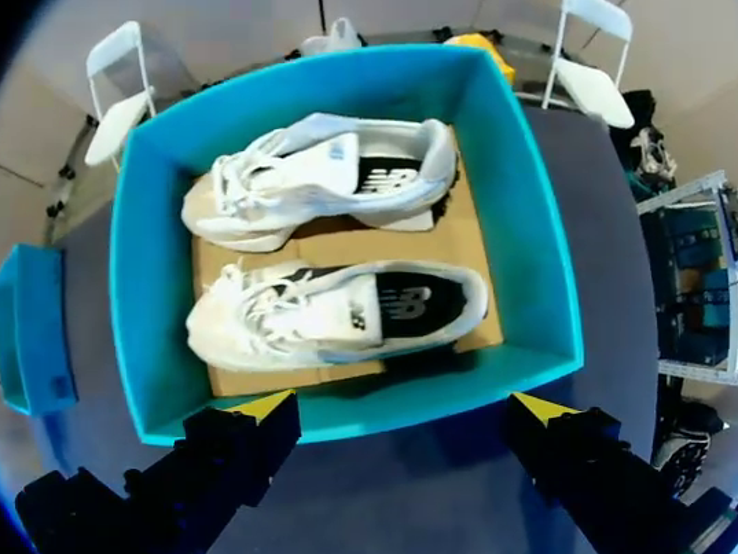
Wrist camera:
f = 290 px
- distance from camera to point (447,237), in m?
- 0.316m.
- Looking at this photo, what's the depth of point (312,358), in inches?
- 8.4in.
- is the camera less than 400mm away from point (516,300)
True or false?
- True.
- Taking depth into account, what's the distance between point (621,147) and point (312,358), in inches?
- 66.7in.
